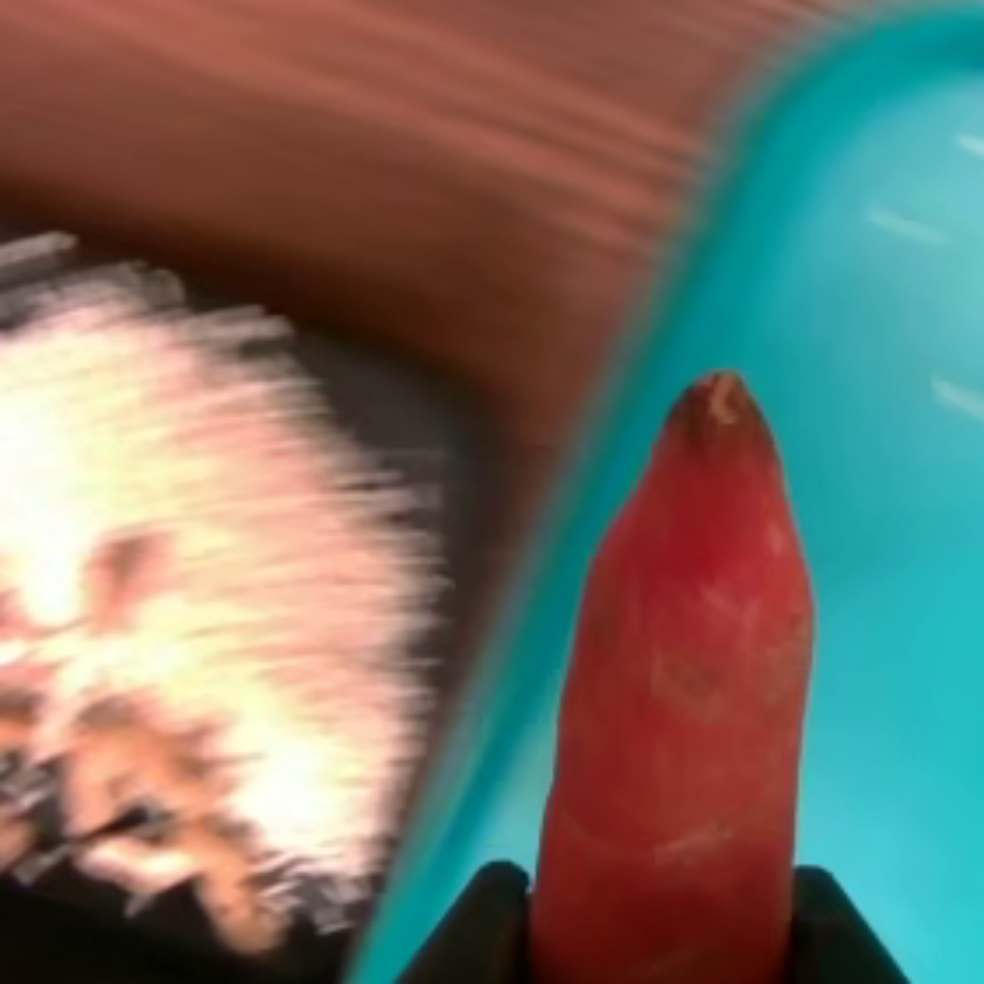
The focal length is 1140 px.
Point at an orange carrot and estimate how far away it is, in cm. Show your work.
Location: (663, 877)
Edge pixels: (556, 753), (797, 773)
Size in the image = √((797 - 556)² + (773 - 753)²) = 242 px
Real size ≈ 1.8 cm
Depth = focal length · real size / size in the image = 1140 · 1.8 / 242 = 8.5 cm
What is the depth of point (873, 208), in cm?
22.0
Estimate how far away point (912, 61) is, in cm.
21.1
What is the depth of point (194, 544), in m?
0.247
